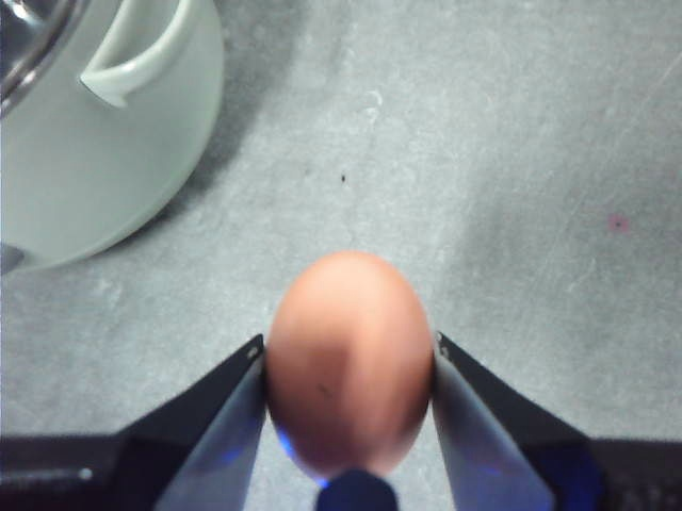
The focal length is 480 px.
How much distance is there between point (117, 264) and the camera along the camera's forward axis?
0.316m

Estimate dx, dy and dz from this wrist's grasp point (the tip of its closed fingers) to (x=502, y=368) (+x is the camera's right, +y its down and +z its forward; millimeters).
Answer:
(83, 37, 128)

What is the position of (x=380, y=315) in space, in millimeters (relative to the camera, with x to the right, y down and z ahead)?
(7, 14, 109)

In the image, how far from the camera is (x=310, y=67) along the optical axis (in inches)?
12.74

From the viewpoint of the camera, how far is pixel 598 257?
0.265m

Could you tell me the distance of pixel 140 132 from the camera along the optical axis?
240mm

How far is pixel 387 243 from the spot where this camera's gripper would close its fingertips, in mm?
159

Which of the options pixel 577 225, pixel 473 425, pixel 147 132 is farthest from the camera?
pixel 577 225

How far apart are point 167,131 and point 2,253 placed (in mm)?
102

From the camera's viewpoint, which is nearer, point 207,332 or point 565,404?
point 565,404

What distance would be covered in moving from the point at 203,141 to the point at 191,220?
0.055 metres

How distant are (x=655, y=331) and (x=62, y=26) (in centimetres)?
30.9

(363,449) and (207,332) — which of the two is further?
(207,332)

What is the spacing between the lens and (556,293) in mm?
265

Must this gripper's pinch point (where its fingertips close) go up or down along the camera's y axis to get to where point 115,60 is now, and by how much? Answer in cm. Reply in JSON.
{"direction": "up", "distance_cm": 10.9}

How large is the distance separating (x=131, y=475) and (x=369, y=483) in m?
0.032

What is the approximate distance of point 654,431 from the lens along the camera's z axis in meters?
0.243

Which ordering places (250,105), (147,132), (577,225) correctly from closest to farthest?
1. (147,132)
2. (577,225)
3. (250,105)

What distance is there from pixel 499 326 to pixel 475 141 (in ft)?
0.367

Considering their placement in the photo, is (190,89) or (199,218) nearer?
(190,89)

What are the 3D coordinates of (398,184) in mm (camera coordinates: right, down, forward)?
(30, -43, 295)

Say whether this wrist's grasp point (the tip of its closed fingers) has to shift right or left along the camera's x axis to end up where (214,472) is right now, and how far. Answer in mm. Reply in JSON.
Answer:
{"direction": "left", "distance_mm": 25}

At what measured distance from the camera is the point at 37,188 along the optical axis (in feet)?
0.720

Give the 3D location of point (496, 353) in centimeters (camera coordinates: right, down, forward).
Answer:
(8.0, 5.5, 26.4)

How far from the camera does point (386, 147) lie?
302 mm

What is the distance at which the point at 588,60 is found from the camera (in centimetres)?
29.0

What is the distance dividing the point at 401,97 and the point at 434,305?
5.29 inches
